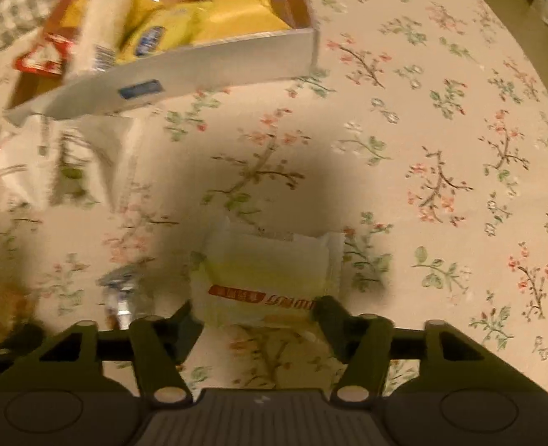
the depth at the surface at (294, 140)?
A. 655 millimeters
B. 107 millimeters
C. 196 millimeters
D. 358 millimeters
C
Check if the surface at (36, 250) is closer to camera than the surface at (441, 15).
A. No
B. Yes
B
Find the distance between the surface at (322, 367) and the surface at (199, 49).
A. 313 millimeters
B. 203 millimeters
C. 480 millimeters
B
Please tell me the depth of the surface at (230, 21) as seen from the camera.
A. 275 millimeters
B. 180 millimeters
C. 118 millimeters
B
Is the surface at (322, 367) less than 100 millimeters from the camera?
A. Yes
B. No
B
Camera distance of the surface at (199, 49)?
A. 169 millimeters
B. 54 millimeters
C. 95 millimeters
A
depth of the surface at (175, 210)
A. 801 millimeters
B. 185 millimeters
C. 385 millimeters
B
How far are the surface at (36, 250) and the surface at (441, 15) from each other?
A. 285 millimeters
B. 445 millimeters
B
